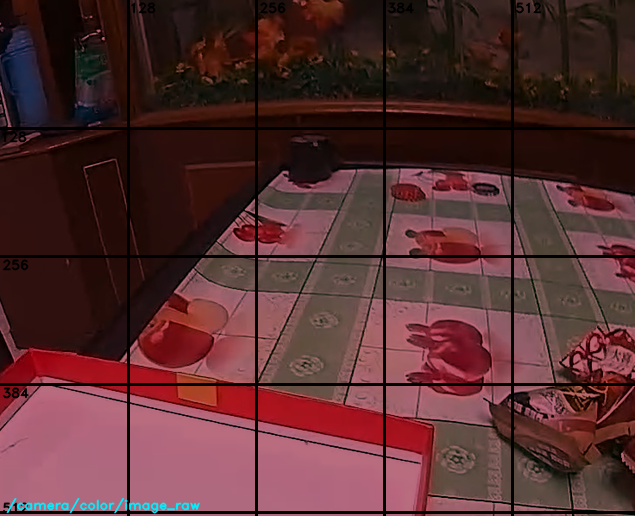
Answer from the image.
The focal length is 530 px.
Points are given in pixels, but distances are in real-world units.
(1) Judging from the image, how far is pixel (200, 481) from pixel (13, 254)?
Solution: Somewhere around 61.6 inches.
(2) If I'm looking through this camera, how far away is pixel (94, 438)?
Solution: It's 10.9 inches away.
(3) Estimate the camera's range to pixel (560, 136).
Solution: I'd estimate 49.9 inches.
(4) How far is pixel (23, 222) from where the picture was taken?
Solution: Estimated at 57.3 inches.
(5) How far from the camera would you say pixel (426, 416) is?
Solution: About 12.3 inches from the camera.
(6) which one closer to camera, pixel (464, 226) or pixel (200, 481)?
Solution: It's pixel (200, 481).
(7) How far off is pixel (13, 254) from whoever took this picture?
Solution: 59.8 inches from the camera.
